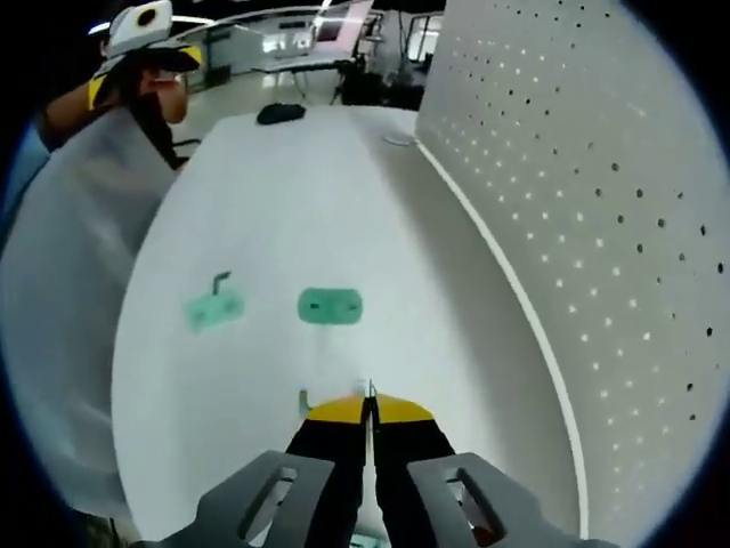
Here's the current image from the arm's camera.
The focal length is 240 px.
> Can you estimate how far the white table near <342, 206> is from the point at <408, 112>? Tell me briefly.
About 0.447 m.
> Depth difference? the white table near <342, 206> vs. the point at <358, 405>. Tell me briefly.
The white table near <342, 206> sits 0.143 m further back.
> Estimate the distance between the camera and the point at <169, 297>. Tell me briefly.
About 0.155 m.
> What's the distance from my viewpoint to the point at <243, 282>? Tell me briefly.
I'd say 0.175 m.
> Tell me how far into the scene the point at <165, 290> sits, measured from the camera. Tell me briefly.
I'd say 0.157 m.
